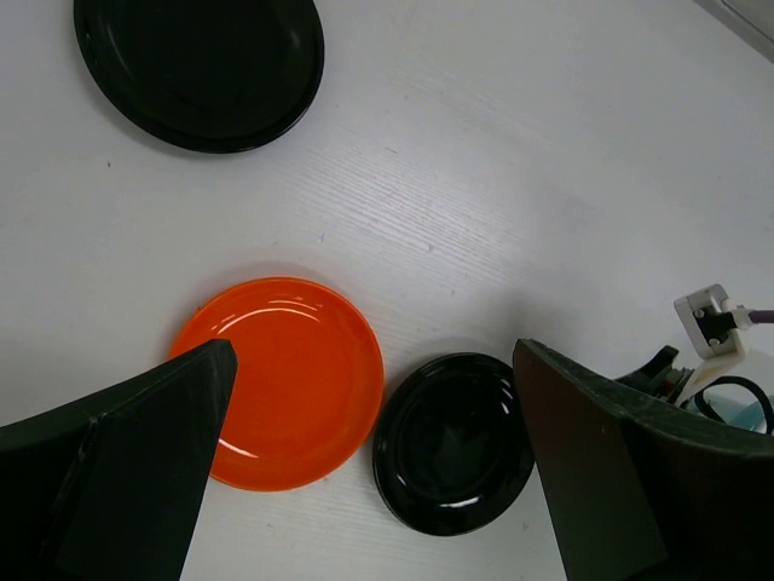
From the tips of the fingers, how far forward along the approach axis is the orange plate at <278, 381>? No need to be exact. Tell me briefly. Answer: The approach-axis offset between the TCP and the orange plate at <278, 381> is 9 centimetres.
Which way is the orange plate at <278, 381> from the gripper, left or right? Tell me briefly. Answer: Measured against the claw, the orange plate at <278, 381> lies left.
